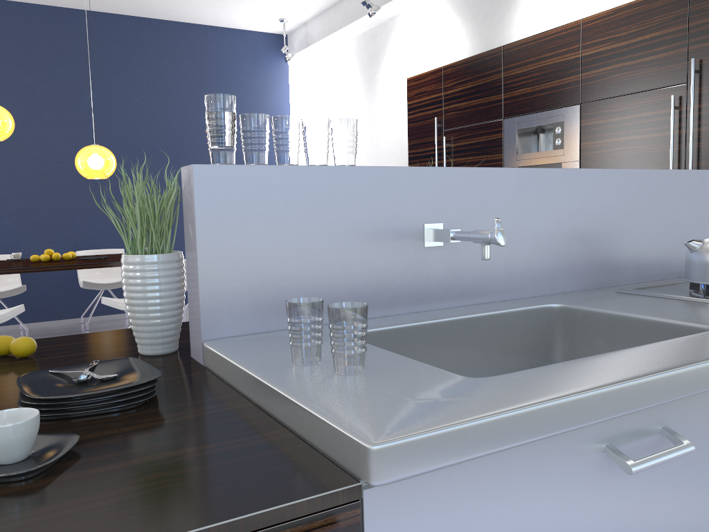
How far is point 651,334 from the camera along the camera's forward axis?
1.52m

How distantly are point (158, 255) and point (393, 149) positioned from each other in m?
5.49

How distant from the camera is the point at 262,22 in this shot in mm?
7595

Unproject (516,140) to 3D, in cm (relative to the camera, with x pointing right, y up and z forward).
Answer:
(133, 103, 504)

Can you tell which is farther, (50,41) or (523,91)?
(50,41)

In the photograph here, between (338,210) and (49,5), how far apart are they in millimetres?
6779

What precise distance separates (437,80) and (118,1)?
3.63 metres

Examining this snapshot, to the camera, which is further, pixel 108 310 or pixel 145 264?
pixel 108 310

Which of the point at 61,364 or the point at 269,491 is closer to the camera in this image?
the point at 269,491

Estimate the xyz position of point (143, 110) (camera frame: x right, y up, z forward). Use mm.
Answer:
(-2518, 1857, 7334)

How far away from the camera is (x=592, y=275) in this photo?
6.58 ft

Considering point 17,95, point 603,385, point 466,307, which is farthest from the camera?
point 17,95

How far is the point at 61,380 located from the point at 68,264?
14.5ft

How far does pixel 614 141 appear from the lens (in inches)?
167

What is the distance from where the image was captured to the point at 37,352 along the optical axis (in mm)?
1554

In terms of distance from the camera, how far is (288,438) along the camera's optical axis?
92 centimetres

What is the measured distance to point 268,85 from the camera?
8.09 meters

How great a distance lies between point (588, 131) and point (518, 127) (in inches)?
27.5

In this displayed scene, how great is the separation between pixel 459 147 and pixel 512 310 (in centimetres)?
419

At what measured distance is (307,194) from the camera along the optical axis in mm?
1478

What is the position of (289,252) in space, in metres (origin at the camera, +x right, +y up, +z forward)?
(-0.15, 0.03, 1.47)

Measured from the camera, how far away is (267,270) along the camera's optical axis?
1.44 metres

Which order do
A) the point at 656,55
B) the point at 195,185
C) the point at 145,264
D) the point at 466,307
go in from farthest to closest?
the point at 656,55 > the point at 466,307 > the point at 145,264 > the point at 195,185
